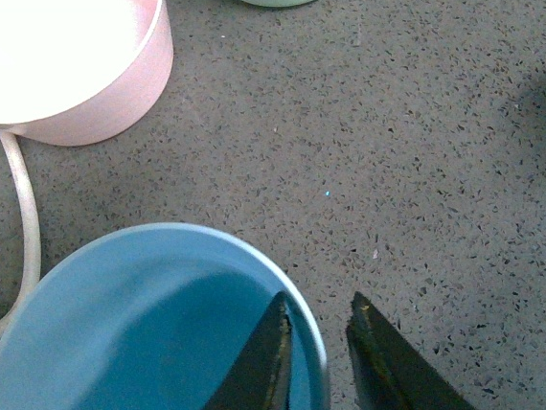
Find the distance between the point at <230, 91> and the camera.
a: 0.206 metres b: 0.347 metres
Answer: a
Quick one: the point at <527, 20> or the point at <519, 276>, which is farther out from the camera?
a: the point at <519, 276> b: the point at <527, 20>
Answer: b
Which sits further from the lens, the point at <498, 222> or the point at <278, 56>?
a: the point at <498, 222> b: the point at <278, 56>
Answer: b
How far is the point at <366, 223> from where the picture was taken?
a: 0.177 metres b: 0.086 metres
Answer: a
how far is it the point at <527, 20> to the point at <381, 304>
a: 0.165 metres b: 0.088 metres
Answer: a
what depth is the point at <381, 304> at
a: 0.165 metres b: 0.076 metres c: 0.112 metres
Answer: a
